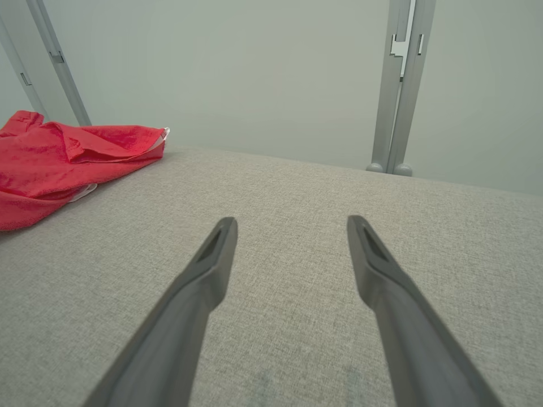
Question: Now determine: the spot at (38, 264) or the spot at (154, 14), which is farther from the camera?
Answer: the spot at (154, 14)

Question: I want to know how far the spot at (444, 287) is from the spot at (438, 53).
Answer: 47.6 centimetres

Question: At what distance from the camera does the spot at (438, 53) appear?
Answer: 48.1 centimetres

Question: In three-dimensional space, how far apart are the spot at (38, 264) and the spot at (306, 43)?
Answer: 56.2 centimetres

